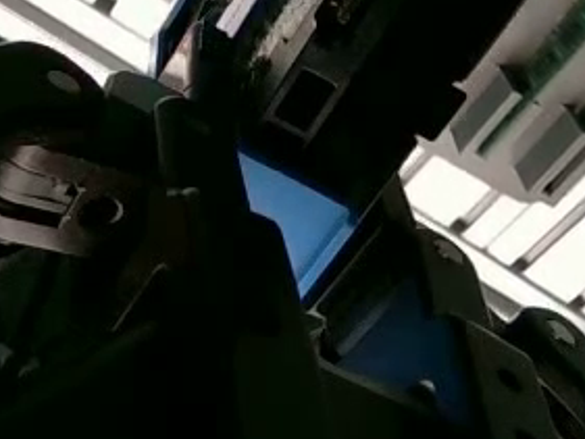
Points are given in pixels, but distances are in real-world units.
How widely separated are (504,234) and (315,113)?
0.30 metres

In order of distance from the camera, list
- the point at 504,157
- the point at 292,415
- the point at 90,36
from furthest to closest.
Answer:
the point at 504,157 > the point at 90,36 > the point at 292,415

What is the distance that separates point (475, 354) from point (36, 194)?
5.9cm

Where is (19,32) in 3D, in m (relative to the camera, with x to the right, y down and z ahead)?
(-0.120, -0.083, 0.350)

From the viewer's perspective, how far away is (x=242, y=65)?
145 mm

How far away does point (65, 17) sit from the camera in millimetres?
349

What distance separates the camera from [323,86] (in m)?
0.13

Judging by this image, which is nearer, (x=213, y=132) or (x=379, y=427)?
(x=379, y=427)

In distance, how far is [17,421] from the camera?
0.227 feet

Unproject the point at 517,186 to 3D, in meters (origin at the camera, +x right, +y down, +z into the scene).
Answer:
(0.102, -0.016, 0.389)

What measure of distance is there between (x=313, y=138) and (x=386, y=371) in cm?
3.8

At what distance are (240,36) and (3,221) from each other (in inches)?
2.61

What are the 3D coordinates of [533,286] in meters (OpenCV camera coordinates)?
(0.120, 0.033, 0.434)

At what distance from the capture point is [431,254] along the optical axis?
0.424ft

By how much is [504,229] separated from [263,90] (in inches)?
11.88

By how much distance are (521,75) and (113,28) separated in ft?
0.57

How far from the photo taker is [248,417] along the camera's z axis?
72mm

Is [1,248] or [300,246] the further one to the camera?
[300,246]

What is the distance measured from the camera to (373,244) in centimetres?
13.9

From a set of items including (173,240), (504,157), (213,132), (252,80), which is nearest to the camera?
(173,240)

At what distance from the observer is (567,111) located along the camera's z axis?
1.199 ft

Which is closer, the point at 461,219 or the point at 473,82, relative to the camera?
the point at 473,82

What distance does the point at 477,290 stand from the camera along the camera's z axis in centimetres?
12.7
